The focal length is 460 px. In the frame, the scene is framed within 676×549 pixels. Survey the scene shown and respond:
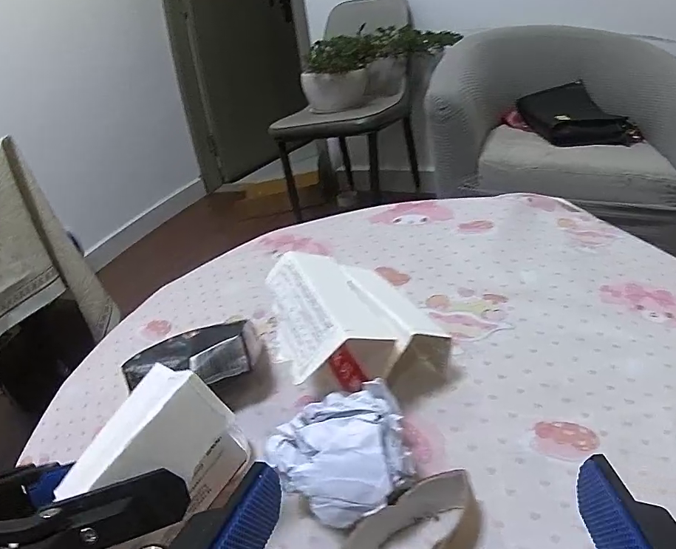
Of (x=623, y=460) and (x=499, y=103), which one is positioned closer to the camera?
(x=623, y=460)

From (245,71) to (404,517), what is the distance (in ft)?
9.068

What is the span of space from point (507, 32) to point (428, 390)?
137.9 cm

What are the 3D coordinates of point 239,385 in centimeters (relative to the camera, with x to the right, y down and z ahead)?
(-5.8, 6.1, 25.0)

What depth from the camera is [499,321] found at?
0.813 ft

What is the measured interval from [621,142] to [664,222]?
0.879 ft

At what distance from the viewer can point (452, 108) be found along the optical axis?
0.924 metres

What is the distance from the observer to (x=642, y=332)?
0.694ft

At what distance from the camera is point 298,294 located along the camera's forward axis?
21.5 cm

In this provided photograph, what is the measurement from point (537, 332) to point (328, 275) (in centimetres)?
11.9

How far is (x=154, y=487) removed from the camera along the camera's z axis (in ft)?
0.406

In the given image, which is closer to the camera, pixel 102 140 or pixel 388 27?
pixel 388 27

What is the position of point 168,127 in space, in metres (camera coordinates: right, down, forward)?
(-0.931, -0.798, 2.234)

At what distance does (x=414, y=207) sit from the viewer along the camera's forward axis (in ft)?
1.309

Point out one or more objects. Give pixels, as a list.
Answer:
- cardboard ring (407, 544)

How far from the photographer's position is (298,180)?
6.224 ft

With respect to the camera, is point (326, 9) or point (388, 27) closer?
point (388, 27)

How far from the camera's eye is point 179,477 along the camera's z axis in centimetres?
13.1
